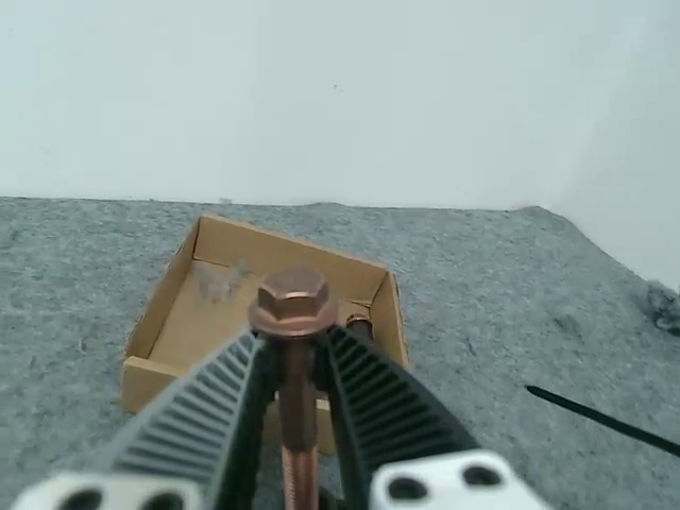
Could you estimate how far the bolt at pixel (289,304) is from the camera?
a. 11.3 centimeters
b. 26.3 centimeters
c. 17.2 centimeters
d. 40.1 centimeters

a

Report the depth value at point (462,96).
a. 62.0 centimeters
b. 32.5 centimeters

a

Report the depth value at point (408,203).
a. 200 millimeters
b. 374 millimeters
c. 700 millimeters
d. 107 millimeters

c

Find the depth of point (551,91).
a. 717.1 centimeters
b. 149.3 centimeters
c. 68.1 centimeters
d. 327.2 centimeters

c

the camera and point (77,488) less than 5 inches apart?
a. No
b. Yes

b

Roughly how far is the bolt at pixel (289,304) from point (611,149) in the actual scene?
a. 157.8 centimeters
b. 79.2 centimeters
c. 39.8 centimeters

b

